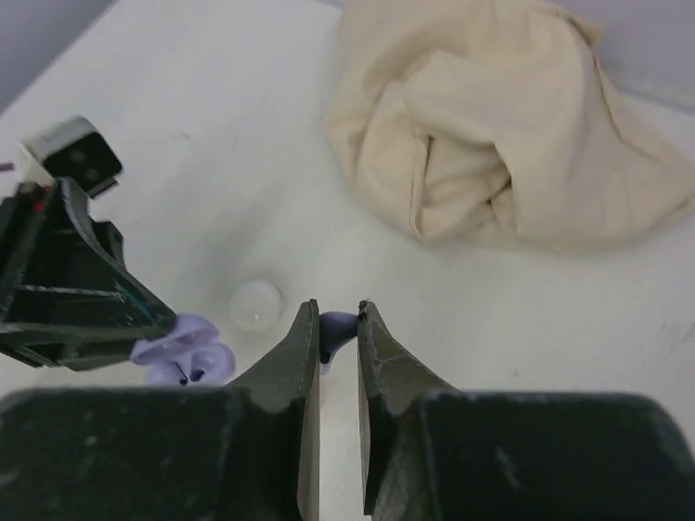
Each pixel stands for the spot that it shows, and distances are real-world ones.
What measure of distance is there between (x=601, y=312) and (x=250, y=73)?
48.1 centimetres

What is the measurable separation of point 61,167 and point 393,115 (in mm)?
258

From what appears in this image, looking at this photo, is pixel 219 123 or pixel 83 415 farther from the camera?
pixel 219 123

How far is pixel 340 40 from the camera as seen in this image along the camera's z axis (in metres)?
0.440

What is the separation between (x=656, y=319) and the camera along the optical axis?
368 mm

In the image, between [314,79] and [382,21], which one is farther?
[314,79]

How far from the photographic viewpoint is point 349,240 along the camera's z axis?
1.418ft

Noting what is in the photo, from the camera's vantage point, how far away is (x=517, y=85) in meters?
0.360

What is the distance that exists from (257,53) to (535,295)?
449 millimetres

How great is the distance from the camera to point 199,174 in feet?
1.598

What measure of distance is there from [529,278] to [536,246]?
0.099 ft

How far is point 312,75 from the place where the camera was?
523 millimetres

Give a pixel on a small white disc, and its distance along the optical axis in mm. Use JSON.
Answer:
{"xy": [257, 305], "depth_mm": 397}

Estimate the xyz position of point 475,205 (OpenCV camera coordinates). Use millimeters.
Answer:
(109, -48, 361)

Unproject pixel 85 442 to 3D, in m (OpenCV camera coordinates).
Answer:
(-0.020, 0.014, 0.032)

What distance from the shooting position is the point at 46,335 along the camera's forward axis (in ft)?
0.685

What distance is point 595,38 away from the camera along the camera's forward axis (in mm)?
363

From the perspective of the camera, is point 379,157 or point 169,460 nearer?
point 169,460
